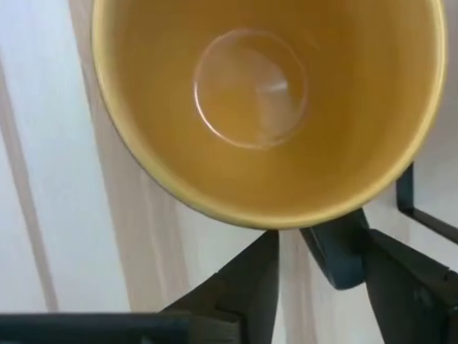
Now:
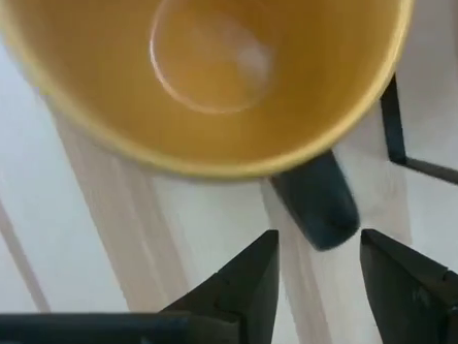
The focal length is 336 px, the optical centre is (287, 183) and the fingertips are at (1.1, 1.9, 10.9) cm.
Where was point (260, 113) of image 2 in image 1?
[283, 153]
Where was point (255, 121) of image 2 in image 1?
[278, 160]
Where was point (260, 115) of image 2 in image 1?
[283, 154]
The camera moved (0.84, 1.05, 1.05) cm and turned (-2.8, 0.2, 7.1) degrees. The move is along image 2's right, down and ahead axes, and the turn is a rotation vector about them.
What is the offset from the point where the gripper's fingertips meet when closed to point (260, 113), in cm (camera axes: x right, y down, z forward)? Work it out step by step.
Match in image 1: (283, 153)
Lens distortion: small
With the camera's turn undone = (283, 153) rotated by (2.8, -0.2, -7.1) degrees = (277, 137)
Disparity in y = 137 − 113 = 24 px
Pixels from centre = 137 − 183 = -46 px
Depth = (focal length × move down − pixels from centre × move ahead) ÷ disparity = (336 × 1.05 − (-46) × 1.05) ÷ 24 = (352.8 − (-48.3)) ÷ 24 = 401.1 ÷ 24 = 16.7 cm
Right of the camera = (x − centre x) × depth ÷ focal length = (260 − 287) × 16.7 ÷ 336 = -1.3 cm
Down from the camera = (y − centre y) × depth ÷ focal length = (113 − 183) × 16.7 ÷ 336 = -3.5 cm
From the fingertips = (right, down, depth) − fingertips = (-1.3, -3.5, 16.7) − (1.1, 1.9, 10.9) = (-2.4, -5.4, 5.8) cm
Would the fingertips close on that exact spot? no
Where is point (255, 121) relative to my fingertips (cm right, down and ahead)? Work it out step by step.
Match in image 1: (278, 160)
Lens distortion: small
With the camera's turn undone = (278, 160) rotated by (2.8, -0.2, -7.1) degrees = (273, 145)
Disparity in y = 145 − 121 = 24 px
Pixels from centre = 145 − 183 = -38 px
Depth = (focal length × move down − pixels from centre × move ahead) ÷ disparity = (336 × 1.05 − (-38) × 1.05) ÷ 24 = (352.8 − (-39.9)) ÷ 24 = 392.7 ÷ 24 = 16.4 cm
Right of the camera = (x − centre x) × depth ÷ focal length = (255 − 287) × 16.4 ÷ 336 = -1.6 cm
Down from the camera = (y − centre y) × depth ÷ focal length = (121 − 183) × 16.4 ÷ 336 = -3.0 cm
From the fingertips = (right, down, depth) − fingertips = (-1.6, -3.0, 16.4) − (1.1, 1.9, 10.9) = (-2.7, -4.9, 5.5) cm
Would the fingertips close on that exact spot? no
